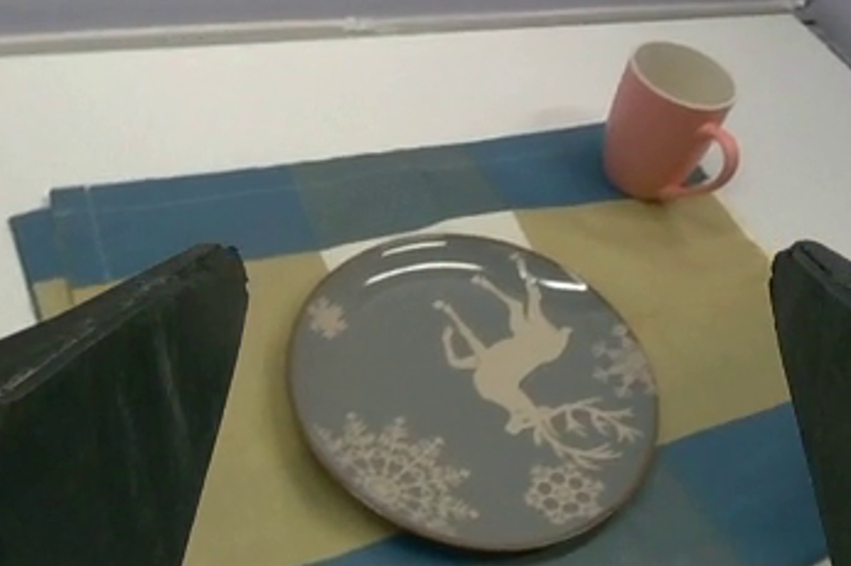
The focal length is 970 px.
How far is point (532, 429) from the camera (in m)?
0.540
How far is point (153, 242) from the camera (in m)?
0.574
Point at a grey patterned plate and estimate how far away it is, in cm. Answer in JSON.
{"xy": [475, 397], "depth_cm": 54.7}
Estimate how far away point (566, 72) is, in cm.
84.4
